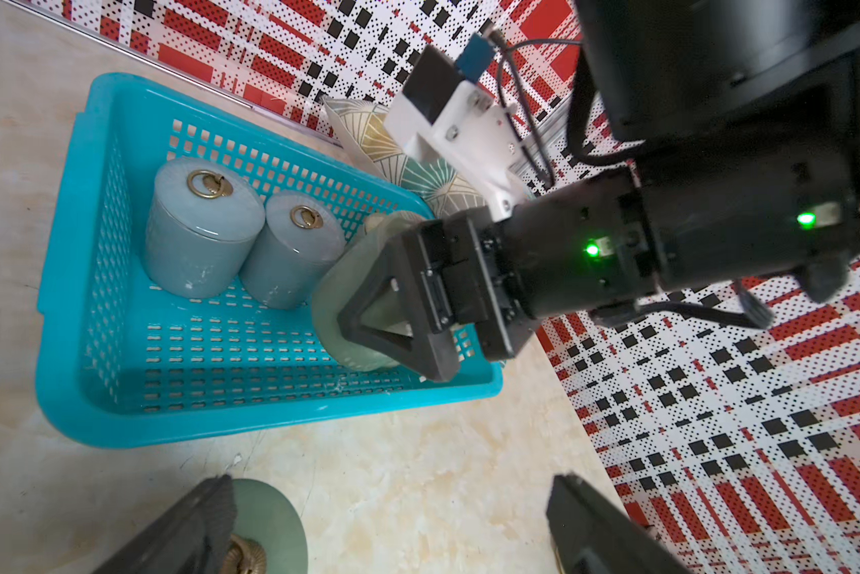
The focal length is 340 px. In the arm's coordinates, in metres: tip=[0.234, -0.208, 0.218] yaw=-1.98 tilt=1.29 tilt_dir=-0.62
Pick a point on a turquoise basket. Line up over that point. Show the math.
Turquoise basket: pixel (156, 366)
Going straight down, the gripper lands at: (247, 554)
Offset right in the picture ≈ -0.072 m
Offset up in the picture ≈ 0.118 m
Picture right, in the arm's axes = (cos(yaw), sin(yaw)) = (cos(-1.98), sin(-1.98)) = (-0.398, -0.917)
Picture up, in the arm's axes = (-sin(yaw), cos(yaw)) = (0.917, -0.398)
Move = offset right * picture right + offset up * picture up = -0.072 * (-0.398, -0.917) + 0.118 * (0.917, -0.398) = (0.137, 0.019) m
Goal = tip + move = (0.234, -0.208) + (0.137, 0.019) = (0.371, -0.189) m
Length of the move = sqrt(0.137^2 + 0.019^2) = 0.138 m
Already lined up (within 0.02 m)? 0.138 >= 0.02, so no
